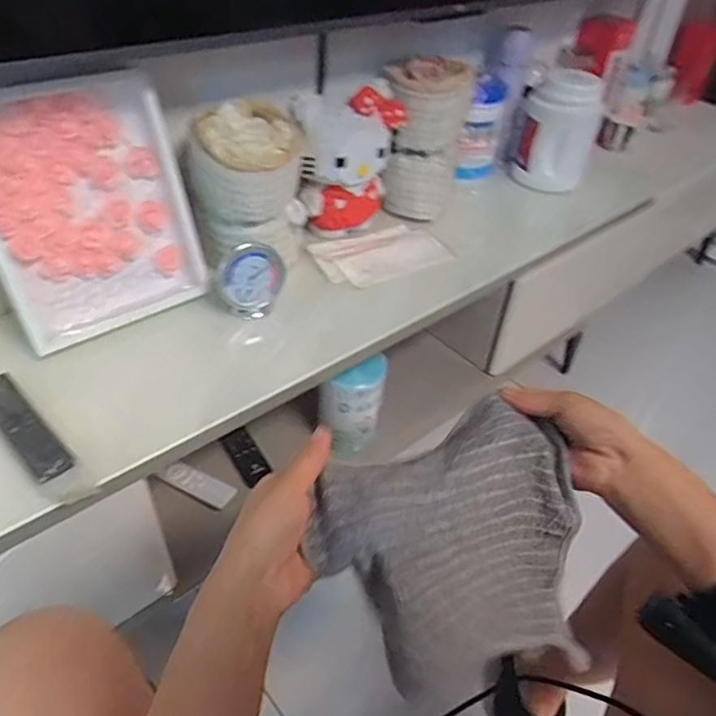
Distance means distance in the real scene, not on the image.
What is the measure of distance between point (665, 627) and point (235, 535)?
30.9 centimetres

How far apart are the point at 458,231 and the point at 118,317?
72.2 cm

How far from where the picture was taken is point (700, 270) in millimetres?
1789

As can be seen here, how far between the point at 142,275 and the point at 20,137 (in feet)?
0.659

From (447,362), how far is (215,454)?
43.0 cm

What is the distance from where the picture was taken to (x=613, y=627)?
0.630 meters

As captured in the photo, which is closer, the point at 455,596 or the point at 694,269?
the point at 455,596

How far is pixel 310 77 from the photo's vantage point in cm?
87.1

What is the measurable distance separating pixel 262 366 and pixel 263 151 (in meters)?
0.378

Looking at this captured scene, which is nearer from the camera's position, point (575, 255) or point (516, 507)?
point (516, 507)

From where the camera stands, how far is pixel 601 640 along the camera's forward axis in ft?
2.097

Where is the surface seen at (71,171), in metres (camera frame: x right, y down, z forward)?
(-0.323, -0.210, 0.673)

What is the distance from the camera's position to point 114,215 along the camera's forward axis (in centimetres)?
71.3

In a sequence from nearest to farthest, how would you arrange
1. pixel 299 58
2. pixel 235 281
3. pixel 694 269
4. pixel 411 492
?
pixel 411 492 < pixel 235 281 < pixel 299 58 < pixel 694 269

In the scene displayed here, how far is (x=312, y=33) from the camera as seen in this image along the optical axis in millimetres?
801

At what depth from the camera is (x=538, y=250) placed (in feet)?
4.131

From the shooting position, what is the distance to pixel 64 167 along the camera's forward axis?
0.667m

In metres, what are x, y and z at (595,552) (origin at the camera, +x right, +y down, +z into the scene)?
(0.418, 0.342, 1.053)

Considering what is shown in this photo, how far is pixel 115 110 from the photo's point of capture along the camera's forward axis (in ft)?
2.273

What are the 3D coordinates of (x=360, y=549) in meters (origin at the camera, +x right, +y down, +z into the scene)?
(0.002, 0.119, 0.372)

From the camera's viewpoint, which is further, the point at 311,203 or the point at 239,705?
the point at 311,203

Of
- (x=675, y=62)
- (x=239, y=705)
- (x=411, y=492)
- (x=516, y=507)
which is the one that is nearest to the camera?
(x=239, y=705)

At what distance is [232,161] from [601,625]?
2.176 ft
